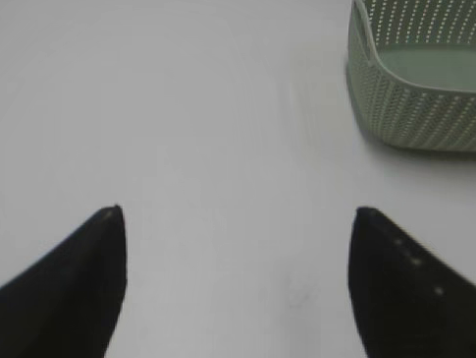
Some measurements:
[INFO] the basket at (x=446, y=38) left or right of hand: right
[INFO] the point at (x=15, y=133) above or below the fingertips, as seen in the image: above
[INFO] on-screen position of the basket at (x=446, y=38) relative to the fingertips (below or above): above
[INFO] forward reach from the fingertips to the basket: 37.6 cm
